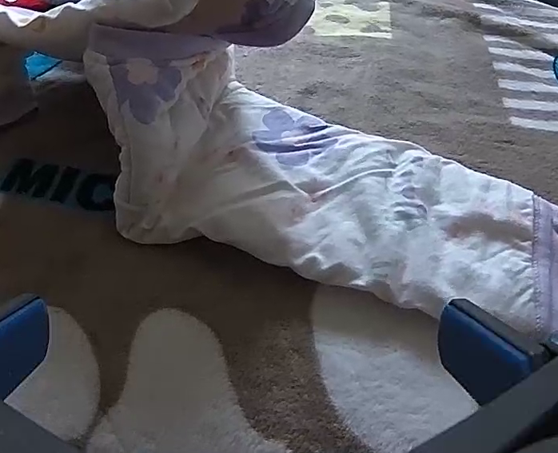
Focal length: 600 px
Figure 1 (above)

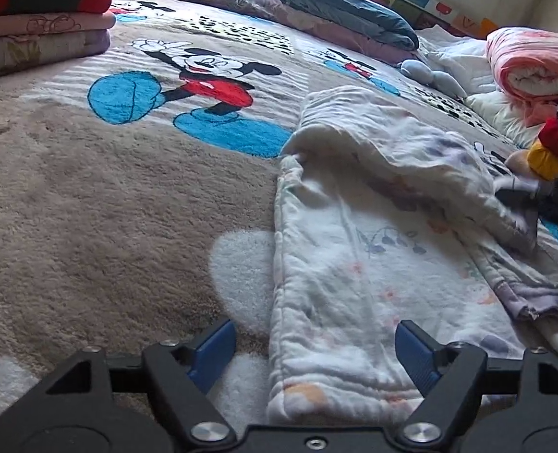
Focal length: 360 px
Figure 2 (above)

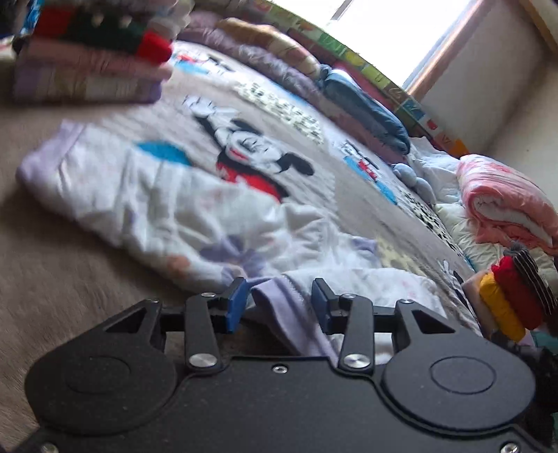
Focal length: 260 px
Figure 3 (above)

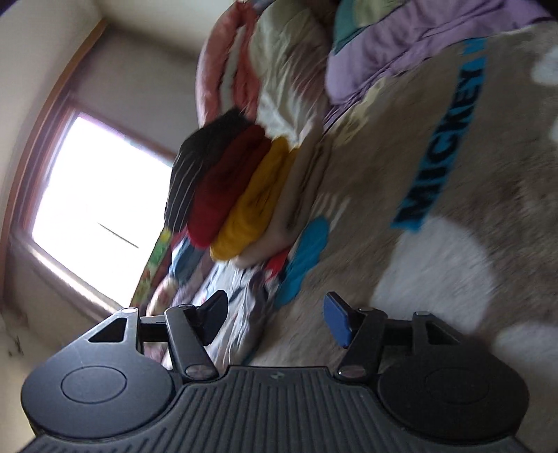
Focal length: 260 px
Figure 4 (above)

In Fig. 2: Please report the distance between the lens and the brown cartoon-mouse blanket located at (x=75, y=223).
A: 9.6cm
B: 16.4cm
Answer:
B
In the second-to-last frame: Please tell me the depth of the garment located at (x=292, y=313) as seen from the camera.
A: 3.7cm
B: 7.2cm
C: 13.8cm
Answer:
C
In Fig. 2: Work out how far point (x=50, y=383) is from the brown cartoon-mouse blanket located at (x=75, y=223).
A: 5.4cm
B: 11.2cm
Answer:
B
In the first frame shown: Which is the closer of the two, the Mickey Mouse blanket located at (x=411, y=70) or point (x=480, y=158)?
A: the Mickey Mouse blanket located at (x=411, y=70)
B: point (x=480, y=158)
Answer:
B
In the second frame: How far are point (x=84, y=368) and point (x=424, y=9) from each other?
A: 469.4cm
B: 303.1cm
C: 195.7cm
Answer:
C
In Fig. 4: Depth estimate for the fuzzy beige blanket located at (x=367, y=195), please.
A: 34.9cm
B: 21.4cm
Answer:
B
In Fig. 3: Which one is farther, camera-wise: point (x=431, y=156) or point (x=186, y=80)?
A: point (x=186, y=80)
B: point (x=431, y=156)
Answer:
B
